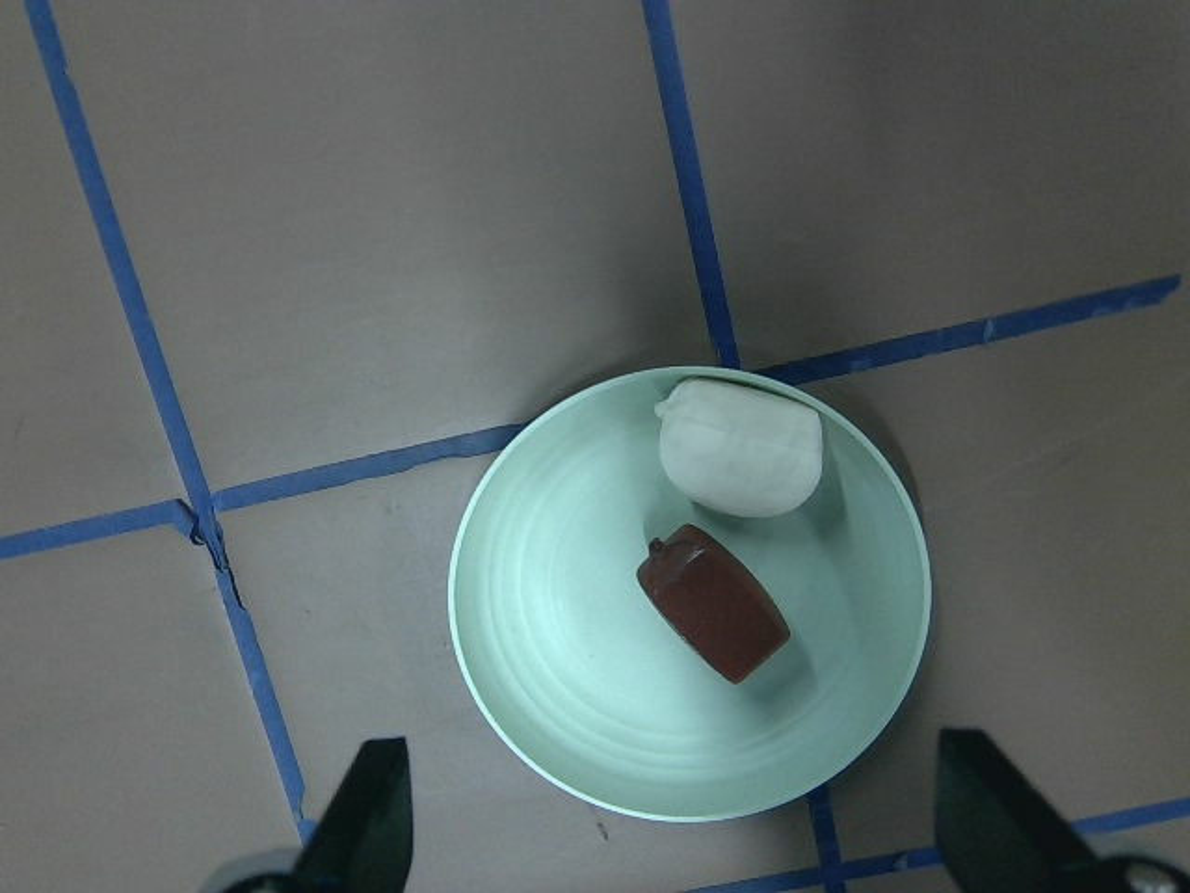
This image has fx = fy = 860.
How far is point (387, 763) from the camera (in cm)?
13.4
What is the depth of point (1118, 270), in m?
0.35
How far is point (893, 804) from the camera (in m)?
0.40
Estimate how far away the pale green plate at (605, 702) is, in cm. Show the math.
Actual size: about 19.7 cm
Edges: (450, 593), (928, 593)
Size in pixels = 928 - 450 = 478 px
Distance from the camera = focal length * actual size / size in pixels = 860 * 19.7 / 478 = 35.4 cm
